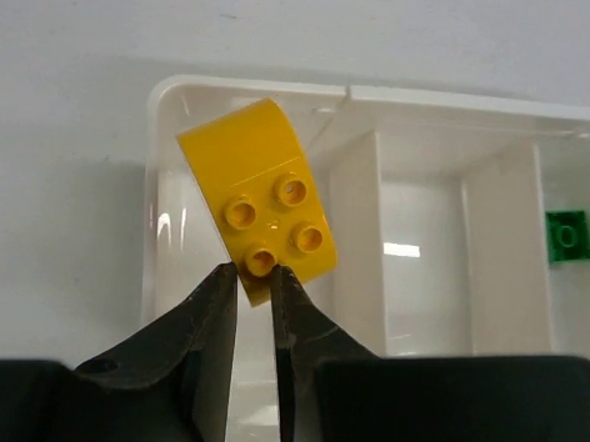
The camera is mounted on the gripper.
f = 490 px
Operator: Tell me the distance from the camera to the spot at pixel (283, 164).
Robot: 0.147 m
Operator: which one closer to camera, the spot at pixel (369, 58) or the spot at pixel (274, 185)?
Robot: the spot at pixel (274, 185)
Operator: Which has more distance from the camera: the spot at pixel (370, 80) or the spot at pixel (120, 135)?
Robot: the spot at pixel (370, 80)
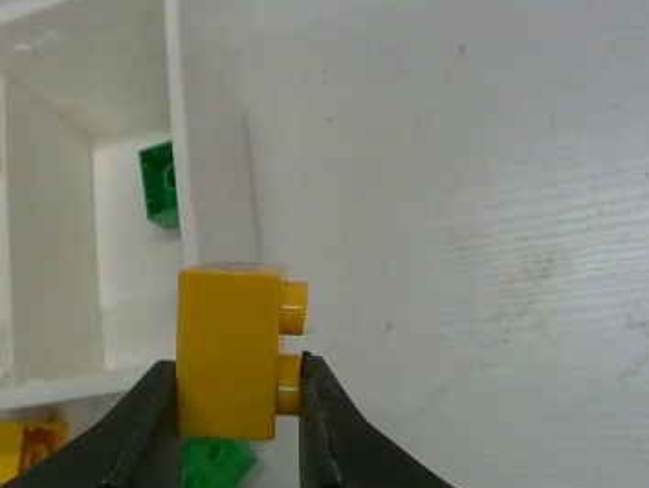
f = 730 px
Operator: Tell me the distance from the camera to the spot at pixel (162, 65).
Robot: 0.291 m
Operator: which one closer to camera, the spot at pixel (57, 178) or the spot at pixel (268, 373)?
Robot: the spot at pixel (268, 373)
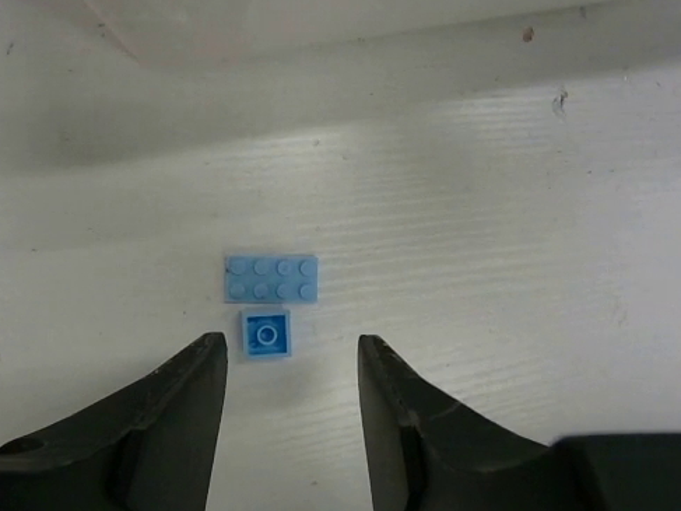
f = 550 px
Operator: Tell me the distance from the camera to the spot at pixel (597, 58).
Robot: 0.215 m
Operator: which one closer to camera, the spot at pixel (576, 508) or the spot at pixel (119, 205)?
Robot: the spot at pixel (576, 508)
